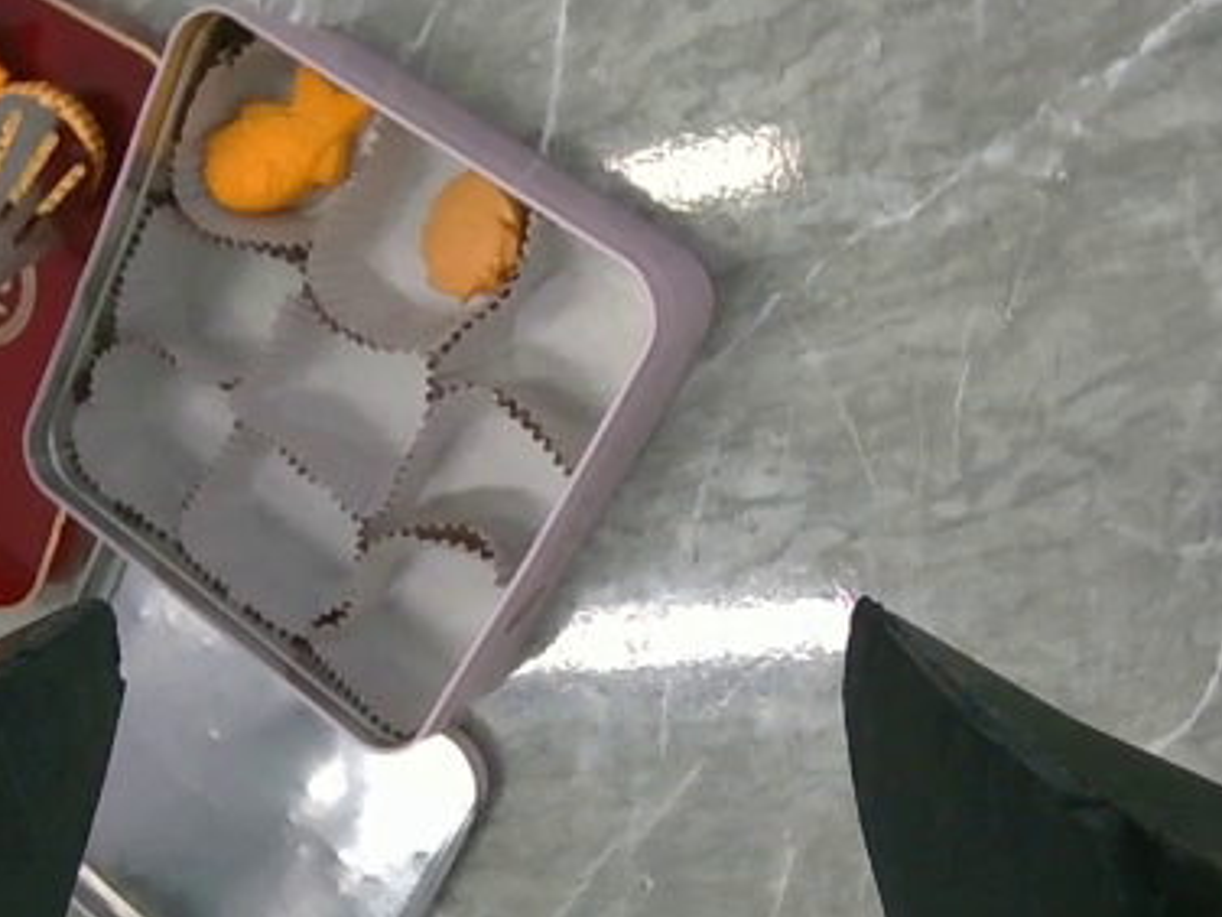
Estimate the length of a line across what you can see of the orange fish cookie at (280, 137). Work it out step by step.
Real span ~ 3.5 cm
Edge pixels: (256, 104), (317, 187)
Span in pixels = sqrt((317 - 256)**2 + (187 - 104)**2) = 103 px
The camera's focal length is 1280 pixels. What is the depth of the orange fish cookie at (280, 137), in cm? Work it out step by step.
Depth = focal length * real span / span in pixels = 1280 * 3.5 / 103 = 43.5 cm
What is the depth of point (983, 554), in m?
0.376
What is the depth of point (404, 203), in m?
0.420
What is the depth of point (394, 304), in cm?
41.9
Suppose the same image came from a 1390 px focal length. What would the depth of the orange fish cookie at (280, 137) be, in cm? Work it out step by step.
Depth = focal length * real span / span in pixels = 1390 * 3.5 / 103 = 47.2 cm
